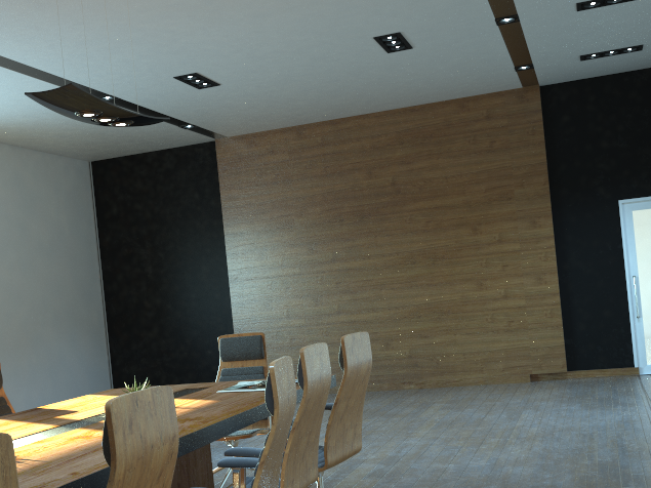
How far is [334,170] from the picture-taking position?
1247cm

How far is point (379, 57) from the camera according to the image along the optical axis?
374 inches

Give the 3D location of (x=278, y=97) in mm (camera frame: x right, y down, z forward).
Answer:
(-561, -1710, 10789)

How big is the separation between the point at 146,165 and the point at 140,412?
36.2ft

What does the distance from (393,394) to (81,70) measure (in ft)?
18.7

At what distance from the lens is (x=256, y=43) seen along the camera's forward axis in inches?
333

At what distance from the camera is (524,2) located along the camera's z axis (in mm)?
8201

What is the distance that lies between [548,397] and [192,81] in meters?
5.16

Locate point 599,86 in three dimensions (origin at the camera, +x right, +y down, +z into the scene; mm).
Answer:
(3356, -1925, 11664)

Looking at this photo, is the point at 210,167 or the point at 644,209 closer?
the point at 644,209

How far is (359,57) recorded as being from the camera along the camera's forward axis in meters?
9.40

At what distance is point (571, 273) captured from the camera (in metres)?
11.7

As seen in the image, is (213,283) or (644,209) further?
(213,283)

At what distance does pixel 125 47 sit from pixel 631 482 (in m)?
5.42

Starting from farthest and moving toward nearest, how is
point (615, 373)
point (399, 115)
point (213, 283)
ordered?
point (213, 283), point (399, 115), point (615, 373)

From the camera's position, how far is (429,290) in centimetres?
1206

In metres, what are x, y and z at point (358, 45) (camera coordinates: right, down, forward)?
(0.31, -1.90, 8.94)

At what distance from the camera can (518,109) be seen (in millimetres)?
11827

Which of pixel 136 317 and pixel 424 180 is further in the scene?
pixel 136 317

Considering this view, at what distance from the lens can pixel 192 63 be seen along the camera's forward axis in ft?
29.0

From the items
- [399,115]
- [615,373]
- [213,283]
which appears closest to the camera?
[615,373]

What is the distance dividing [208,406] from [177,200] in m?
8.48

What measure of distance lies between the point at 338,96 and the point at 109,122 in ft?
19.4
